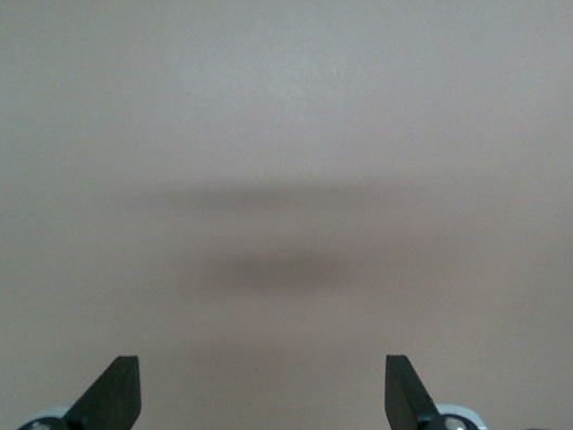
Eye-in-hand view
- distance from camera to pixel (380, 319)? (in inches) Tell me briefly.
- 18.9 inches or so.
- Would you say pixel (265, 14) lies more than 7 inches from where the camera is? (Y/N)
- Y.
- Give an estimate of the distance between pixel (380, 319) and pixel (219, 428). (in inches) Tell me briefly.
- 9.3 inches or so.
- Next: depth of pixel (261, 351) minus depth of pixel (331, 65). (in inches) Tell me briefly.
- Something like 2.8 inches.
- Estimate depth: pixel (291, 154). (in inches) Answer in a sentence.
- I'd say 17.4 inches.
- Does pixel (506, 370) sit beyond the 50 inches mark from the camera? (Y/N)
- N.
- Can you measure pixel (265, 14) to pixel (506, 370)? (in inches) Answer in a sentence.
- They're about 18.8 inches apart.
